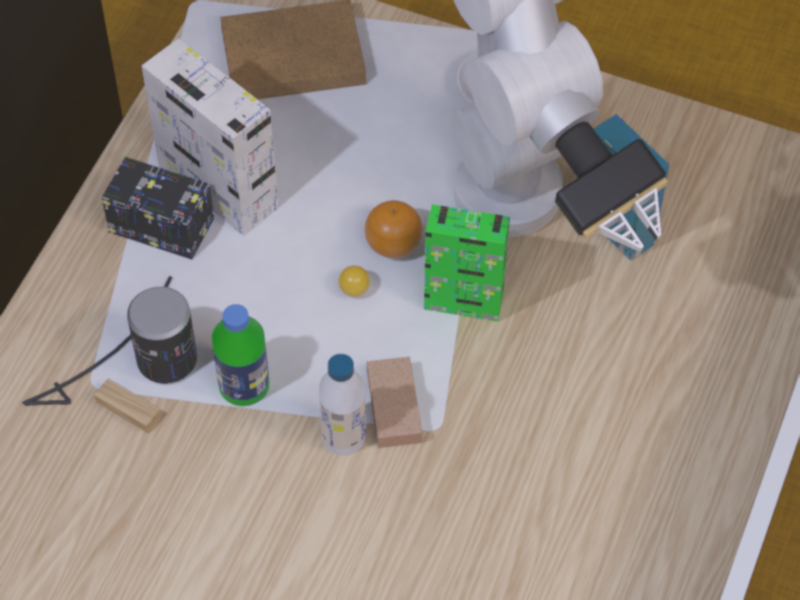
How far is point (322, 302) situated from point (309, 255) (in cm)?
7.3

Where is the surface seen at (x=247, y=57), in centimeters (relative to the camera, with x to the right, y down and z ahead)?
(-20.3, -32.2, 260.8)

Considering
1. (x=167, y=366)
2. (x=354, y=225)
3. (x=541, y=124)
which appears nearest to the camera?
(x=541, y=124)

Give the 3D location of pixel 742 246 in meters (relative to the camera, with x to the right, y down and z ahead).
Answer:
(0.433, -0.068, 2.481)

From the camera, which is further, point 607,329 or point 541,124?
point 607,329

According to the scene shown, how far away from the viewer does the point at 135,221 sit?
8.006 ft

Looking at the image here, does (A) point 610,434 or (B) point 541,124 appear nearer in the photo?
(B) point 541,124

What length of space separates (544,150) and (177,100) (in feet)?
1.521

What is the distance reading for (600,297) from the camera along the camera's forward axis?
2438 millimetres

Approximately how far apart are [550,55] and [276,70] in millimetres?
535

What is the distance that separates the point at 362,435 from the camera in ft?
7.551

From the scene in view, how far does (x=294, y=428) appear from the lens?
7.660 feet

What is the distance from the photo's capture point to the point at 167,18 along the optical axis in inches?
144.68

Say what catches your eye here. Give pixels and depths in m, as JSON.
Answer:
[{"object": "box", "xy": [394, 402], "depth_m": 2.324}]

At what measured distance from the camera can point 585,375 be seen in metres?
2.376

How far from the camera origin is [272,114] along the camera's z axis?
8.509ft

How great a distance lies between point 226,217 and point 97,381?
0.276 m

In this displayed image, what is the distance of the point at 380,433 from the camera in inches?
90.61
